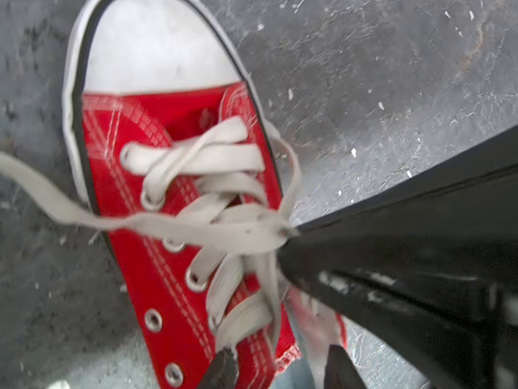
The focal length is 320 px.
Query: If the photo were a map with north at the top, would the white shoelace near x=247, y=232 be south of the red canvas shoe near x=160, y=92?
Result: yes
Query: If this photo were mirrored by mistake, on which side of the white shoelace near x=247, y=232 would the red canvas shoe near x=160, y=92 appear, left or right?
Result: right
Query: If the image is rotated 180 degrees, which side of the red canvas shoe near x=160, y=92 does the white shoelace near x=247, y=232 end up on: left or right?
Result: left
